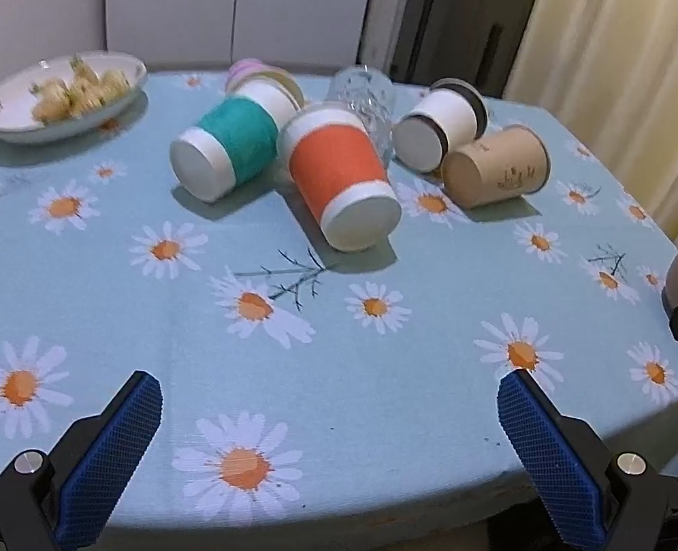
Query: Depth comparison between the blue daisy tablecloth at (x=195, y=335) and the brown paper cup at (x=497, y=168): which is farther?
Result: the brown paper cup
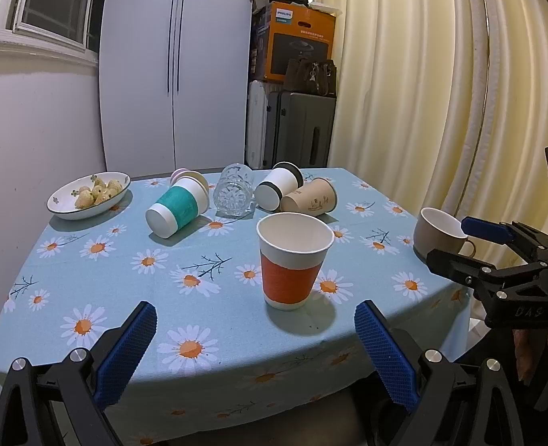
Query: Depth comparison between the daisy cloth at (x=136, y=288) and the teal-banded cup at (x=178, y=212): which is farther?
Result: the teal-banded cup
